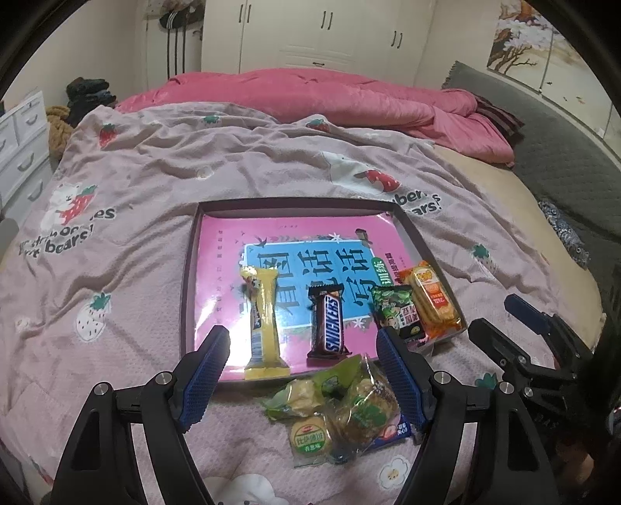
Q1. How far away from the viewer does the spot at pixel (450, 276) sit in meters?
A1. 0.320 m or so.

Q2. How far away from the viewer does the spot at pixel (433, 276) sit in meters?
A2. 0.274 m or so.

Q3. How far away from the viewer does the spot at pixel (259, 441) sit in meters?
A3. 0.163 m or so.

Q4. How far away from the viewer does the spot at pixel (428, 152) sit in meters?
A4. 0.537 m or so.

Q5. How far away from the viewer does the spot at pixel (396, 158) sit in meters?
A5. 0.499 m or so.

